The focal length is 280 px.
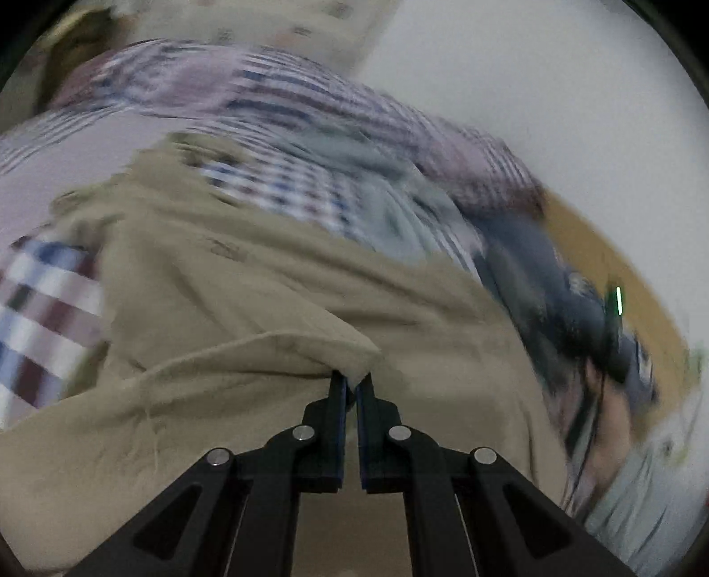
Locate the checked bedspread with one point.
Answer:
(46, 307)

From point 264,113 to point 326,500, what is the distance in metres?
0.81

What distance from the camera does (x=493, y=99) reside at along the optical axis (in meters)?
1.08

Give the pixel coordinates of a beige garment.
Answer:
(247, 284)

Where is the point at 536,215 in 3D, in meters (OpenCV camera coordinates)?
(0.862, -0.363, 1.063)

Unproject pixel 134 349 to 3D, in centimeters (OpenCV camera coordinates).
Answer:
(-14.1, 3.6, 13.1)

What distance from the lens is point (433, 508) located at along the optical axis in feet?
0.15

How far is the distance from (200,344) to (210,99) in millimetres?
699

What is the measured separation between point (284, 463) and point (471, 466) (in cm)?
5.3

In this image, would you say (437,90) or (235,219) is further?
(437,90)

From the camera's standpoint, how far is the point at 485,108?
1.11 meters

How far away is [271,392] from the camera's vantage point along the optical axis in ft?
0.48

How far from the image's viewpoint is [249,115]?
597 mm

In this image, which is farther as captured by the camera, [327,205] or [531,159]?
[531,159]

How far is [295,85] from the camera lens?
1.914 feet

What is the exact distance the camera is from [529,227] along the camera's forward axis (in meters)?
0.97

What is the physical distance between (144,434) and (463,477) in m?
0.15

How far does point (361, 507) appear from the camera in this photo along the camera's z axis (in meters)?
0.12

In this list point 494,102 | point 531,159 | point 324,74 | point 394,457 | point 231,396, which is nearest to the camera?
point 394,457
